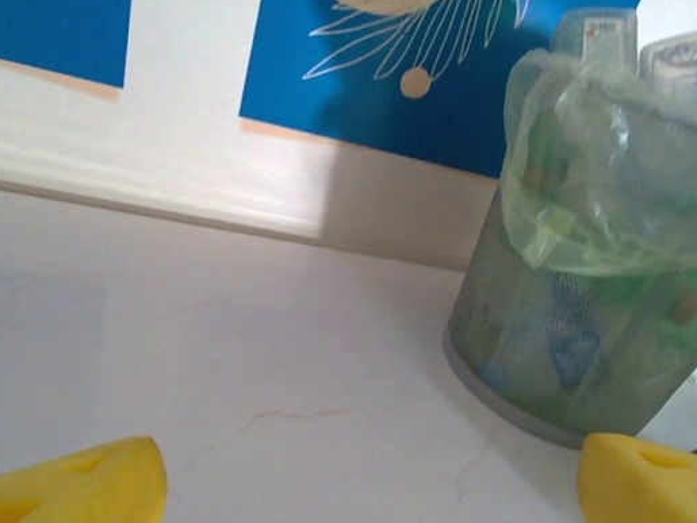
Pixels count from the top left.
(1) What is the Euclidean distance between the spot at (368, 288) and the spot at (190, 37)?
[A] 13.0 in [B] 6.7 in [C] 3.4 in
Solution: [A] 13.0 in
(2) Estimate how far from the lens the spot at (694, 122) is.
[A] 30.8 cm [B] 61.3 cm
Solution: [A] 30.8 cm
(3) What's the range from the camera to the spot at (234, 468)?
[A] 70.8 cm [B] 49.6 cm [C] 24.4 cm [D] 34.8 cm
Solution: [D] 34.8 cm
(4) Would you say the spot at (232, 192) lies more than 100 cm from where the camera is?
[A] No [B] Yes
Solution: [A] No
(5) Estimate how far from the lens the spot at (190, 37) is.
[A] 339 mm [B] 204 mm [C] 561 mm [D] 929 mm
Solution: [C] 561 mm
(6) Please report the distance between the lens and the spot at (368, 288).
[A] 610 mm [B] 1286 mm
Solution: [A] 610 mm
